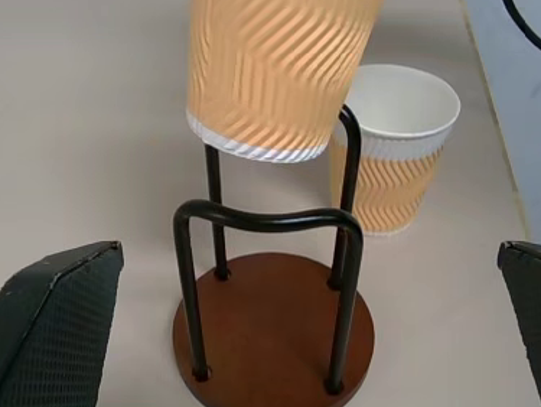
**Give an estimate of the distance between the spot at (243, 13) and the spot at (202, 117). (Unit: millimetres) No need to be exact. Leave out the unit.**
45

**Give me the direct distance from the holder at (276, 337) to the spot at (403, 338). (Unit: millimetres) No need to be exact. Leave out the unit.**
68

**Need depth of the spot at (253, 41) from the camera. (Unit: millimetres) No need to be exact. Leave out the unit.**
192

